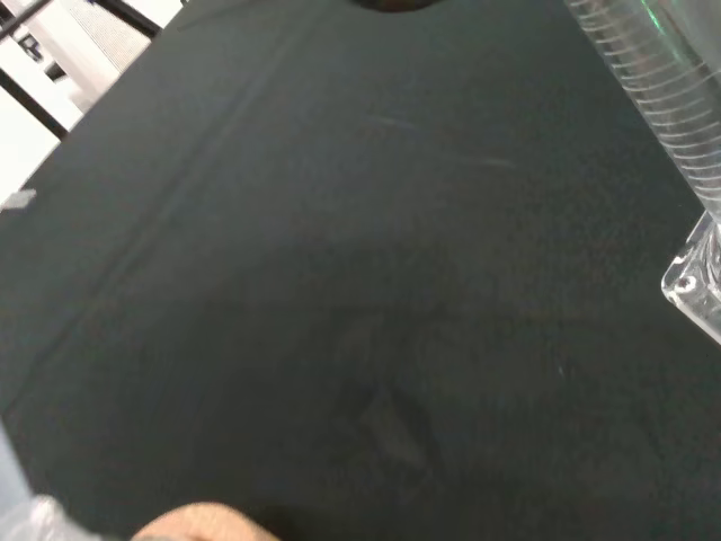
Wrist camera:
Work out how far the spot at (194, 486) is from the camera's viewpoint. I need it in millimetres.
294 millimetres
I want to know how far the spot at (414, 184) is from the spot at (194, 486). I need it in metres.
0.181 metres
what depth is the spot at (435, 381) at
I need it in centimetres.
26.9 centimetres
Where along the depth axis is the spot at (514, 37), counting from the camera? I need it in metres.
0.407 metres
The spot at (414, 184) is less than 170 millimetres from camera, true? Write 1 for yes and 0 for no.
0
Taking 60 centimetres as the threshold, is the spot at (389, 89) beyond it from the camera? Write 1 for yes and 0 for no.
0
